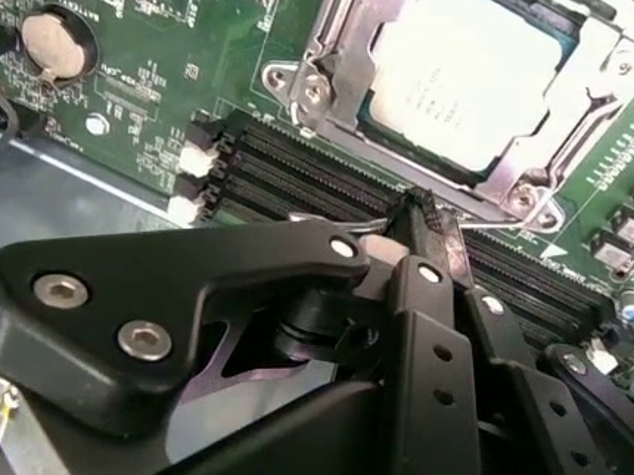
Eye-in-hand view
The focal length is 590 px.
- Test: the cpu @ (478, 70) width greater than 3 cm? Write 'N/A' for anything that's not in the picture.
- Yes
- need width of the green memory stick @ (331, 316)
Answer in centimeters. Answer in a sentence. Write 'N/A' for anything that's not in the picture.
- N/A
